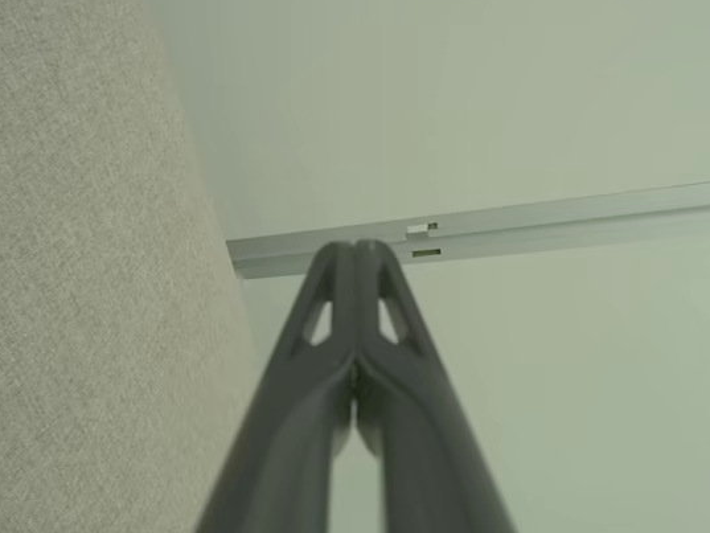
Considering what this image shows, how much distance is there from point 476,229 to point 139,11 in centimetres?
50.2

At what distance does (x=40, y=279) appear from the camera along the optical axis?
0.240 meters

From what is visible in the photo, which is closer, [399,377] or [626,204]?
[399,377]

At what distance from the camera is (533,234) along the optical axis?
770 mm

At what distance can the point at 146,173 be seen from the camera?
0.335m

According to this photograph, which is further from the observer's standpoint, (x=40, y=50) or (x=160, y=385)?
(x=160, y=385)

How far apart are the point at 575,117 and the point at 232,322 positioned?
452mm

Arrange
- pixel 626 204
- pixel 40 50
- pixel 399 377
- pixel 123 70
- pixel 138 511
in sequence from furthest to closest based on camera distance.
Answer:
pixel 626 204 > pixel 123 70 > pixel 138 511 > pixel 40 50 > pixel 399 377

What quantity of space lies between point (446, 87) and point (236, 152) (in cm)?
25.0

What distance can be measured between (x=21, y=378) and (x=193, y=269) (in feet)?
0.541

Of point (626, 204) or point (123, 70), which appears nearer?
point (123, 70)

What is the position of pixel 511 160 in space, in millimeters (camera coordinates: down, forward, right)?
(-120, 723, 175)

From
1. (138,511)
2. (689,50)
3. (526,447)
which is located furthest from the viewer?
(526,447)

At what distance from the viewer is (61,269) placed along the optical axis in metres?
0.254

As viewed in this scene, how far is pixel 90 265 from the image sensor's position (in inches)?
10.84

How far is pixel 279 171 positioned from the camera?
74.9 cm

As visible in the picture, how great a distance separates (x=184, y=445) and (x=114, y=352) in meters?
0.081

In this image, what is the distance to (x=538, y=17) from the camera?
2.119ft

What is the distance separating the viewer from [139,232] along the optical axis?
322 millimetres

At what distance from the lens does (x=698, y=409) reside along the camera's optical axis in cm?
87.5

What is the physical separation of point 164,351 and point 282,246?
471mm

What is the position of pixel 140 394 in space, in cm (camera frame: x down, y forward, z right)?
(6.0, 30.5, -10.1)

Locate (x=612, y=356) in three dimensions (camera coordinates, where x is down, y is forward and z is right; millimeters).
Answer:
(114, 848, 332)
